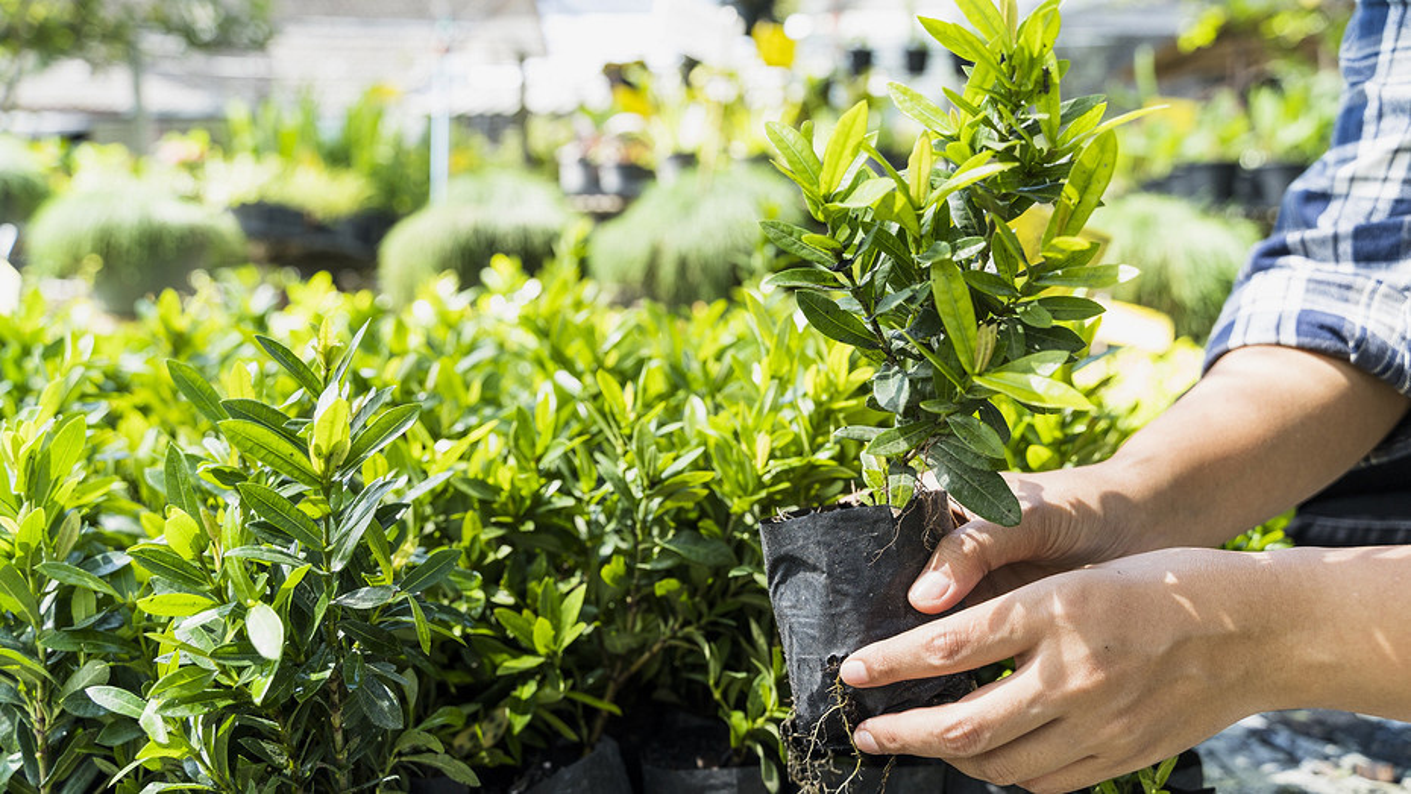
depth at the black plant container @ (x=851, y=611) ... 23.1 in.
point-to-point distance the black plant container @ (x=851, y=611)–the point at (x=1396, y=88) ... 21.8 in.
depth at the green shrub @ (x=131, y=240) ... 119.0 in.
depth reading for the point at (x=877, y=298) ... 23.4 in.
